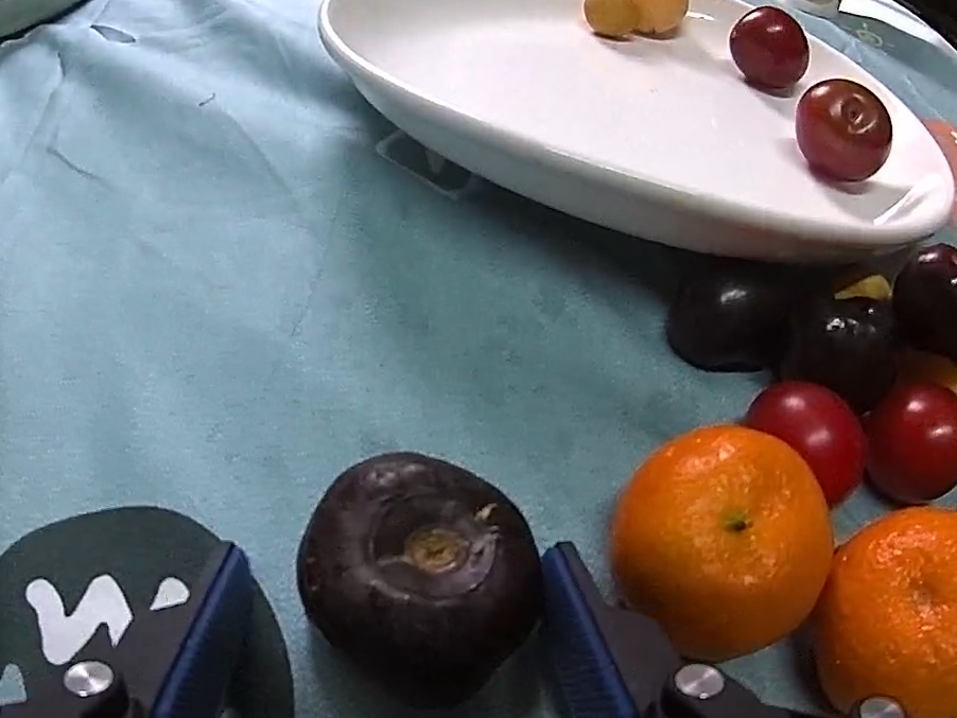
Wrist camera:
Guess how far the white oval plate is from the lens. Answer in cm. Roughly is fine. 24 centimeters
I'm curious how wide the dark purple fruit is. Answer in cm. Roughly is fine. 5 centimeters
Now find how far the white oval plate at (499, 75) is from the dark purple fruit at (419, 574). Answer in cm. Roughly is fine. 21 centimeters
